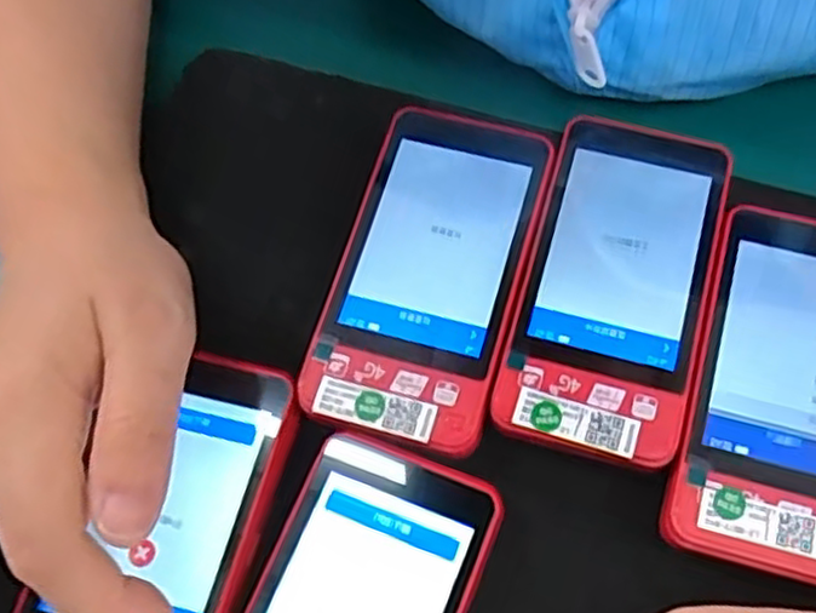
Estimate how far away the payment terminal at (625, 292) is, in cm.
28.0
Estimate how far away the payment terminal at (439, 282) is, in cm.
27.6
